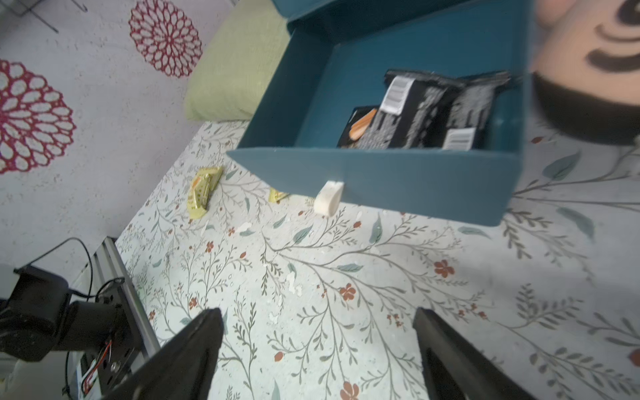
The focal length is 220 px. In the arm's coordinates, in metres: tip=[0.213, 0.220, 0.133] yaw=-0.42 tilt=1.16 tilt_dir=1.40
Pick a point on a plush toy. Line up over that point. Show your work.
Plush toy: pixel (574, 49)
Where the gripper would land: (393, 346)
Error right in the image ≈ 0.167 m
Error up in the image ≈ 0.146 m
Image right, in the arm's axes = (cos(yaw), sin(yaw)) = (cos(-0.42), sin(-0.42)) = (0.913, -0.408)
Image up, in the arm's axes = (-sin(yaw), cos(yaw)) = (0.408, 0.913)
Move = error right × image right + error up × image up = 0.167 × (0.913, -0.408) + 0.146 × (0.408, 0.913) = (0.212, 0.065) m
Goal = tip + move = (0.213, 0.220) + (0.212, 0.065) = (0.425, 0.285) m
Distance to move = √(0.212² + 0.065²) = 0.222 m
Already lined up (within 0.02 m)? 0.222 ≥ 0.02, so no
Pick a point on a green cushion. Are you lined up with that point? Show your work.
Green cushion: pixel (238, 61)
Where the gripper would land: (393, 346)
Error right in the image ≈ -0.138 m
Error up in the image ≈ 0.346 m
Image right, in the arm's axes = (cos(yaw), sin(yaw)) = (cos(-0.42), sin(-0.42)) = (0.913, -0.408)
Image up, in the arm's axes = (-sin(yaw), cos(yaw)) = (0.408, 0.913)
Move = error right × image right + error up × image up = -0.138 × (0.913, -0.408) + 0.346 × (0.408, 0.913) = (0.015, 0.372) m
Goal = tip + move = (0.213, 0.220) + (0.015, 0.372) = (0.228, 0.592) m
Distance to move = √(0.015² + 0.372²) = 0.372 m
Lined up (within 0.02 m)? 0.372 ≥ 0.02, so no
